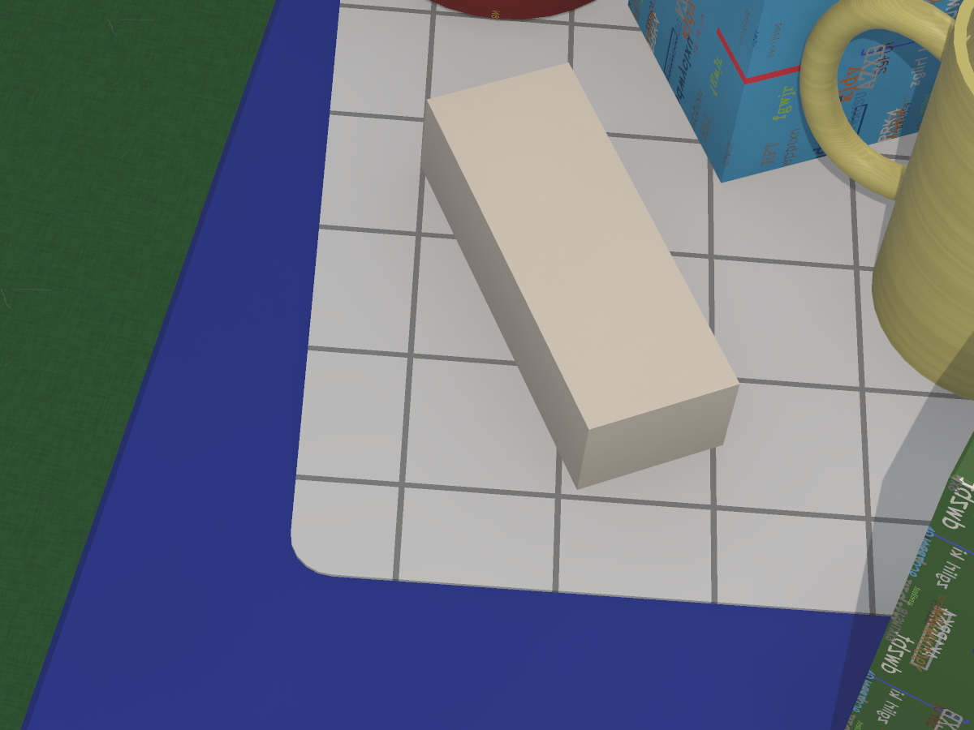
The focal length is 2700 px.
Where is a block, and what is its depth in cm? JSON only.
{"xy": [576, 276], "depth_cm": 69.1}
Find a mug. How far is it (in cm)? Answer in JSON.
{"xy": [922, 191], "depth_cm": 67.9}
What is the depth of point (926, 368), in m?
0.714
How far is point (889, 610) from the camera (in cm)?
67.6
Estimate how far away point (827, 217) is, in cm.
74.4
